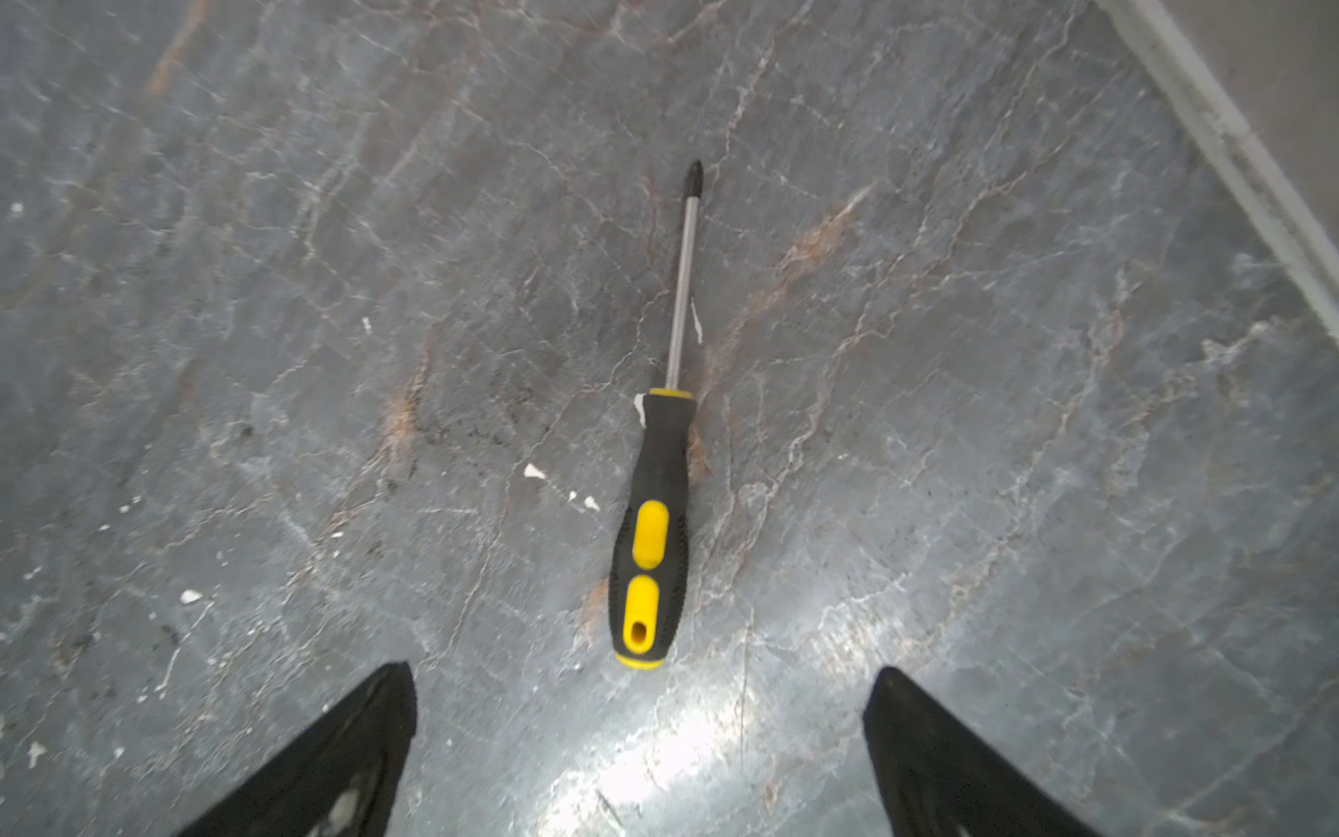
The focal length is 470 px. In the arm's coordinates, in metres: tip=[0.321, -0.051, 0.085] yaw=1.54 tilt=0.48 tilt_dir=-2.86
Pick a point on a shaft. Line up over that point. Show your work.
Shaft: at (694, 169)
Spot straight below the gripper: (665, 588)
Offset right in the picture ≈ 0.008 m
Offset up in the picture ≈ 0.129 m
Picture right, in the arm's axes = (cos(yaw), sin(yaw)) = (cos(1.54), sin(1.54)) = (0.031, 1.000)
Picture up, in the arm's axes = (-sin(yaw), cos(yaw)) = (-1.000, 0.031)
Move = offset right × picture right + offset up × picture up = 0.008 × (0.031, 1.000) + 0.129 × (-1.000, 0.031) = (-0.129, 0.012) m
Goal = tip + move = (0.321, -0.051) + (-0.129, 0.012) = (0.192, -0.039) m
Length of the move = √((-0.129)² + 0.012²) = 0.130 m
Lined up already (within 0.02 m)? 0.130 ≥ 0.02, so no
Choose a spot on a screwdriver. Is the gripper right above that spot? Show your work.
Screwdriver: at (648, 573)
Spot straight below the gripper: (665, 588)
Offset right in the picture ≈ -0.005 m
Offset up in the picture ≈ 0.004 m
Picture right, in the arm's axes = (cos(yaw), sin(yaw)) = (cos(1.54), sin(1.54)) = (0.031, 1.000)
Picture up, in the arm's axes = (-sin(yaw), cos(yaw)) = (-1.000, 0.031)
Move = offset right × picture right + offset up × picture up = -0.005 × (0.031, 1.000) + 0.004 × (-1.000, 0.031) = (-0.004, -0.005) m
Goal = tip + move = (0.321, -0.051) + (-0.004, -0.005) = (0.317, -0.056) m
Length of the move = √((-0.004)² + (-0.005)²) = 0.006 m
Lined up (within 0.02 m)? 0.006 < 0.02, so yes
